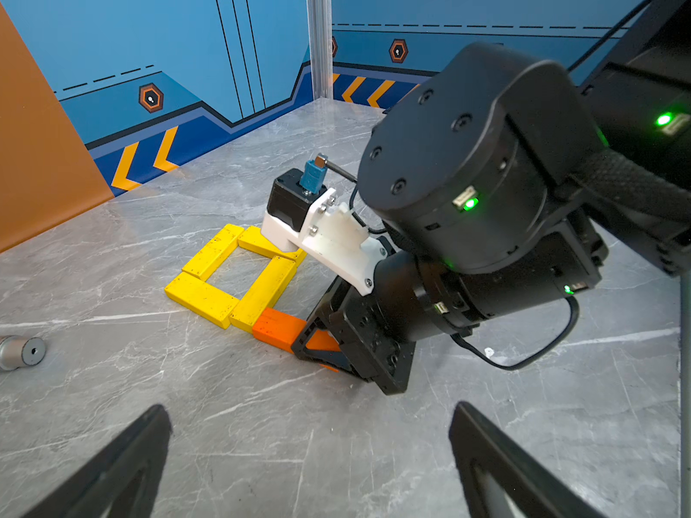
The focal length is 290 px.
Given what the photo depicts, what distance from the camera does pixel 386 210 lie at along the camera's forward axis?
0.368 ft

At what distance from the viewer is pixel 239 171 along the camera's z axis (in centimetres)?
51.6

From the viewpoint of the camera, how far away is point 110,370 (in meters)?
0.26

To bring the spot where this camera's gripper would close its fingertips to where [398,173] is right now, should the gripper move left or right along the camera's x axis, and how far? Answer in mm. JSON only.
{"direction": "right", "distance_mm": 31}

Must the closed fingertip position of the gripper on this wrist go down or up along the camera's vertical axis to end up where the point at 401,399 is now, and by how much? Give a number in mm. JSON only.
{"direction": "down", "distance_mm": 61}

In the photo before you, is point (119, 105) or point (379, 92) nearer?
point (119, 105)

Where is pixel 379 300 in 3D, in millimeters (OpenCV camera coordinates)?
(21, 25, 196)

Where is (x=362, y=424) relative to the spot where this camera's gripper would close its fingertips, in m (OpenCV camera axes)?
(0.023, 0.074, 0.141)

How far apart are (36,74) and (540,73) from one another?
597 millimetres

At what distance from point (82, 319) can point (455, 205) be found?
39.0 centimetres

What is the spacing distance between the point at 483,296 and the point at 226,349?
230 mm

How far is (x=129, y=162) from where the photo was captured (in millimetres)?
499

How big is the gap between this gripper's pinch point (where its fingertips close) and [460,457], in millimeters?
47

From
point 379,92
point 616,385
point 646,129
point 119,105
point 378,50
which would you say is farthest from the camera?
point 379,92

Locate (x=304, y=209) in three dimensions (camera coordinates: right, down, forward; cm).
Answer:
(-2.8, -3.1, 18.9)

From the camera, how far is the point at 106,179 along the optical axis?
1.570 ft

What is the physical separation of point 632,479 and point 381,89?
2.473 ft

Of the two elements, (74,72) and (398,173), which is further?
(74,72)

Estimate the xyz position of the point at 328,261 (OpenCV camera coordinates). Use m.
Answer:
(-0.013, 0.002, 0.193)

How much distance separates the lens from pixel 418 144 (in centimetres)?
11.4

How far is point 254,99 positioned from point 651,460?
785mm

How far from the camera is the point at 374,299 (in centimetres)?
19.8

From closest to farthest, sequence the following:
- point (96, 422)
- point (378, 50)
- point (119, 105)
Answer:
point (96, 422)
point (119, 105)
point (378, 50)

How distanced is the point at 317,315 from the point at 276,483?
0.12 meters

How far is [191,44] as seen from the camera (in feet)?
1.69

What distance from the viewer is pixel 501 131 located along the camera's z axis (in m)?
0.10

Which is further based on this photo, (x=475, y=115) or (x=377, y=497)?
(x=377, y=497)
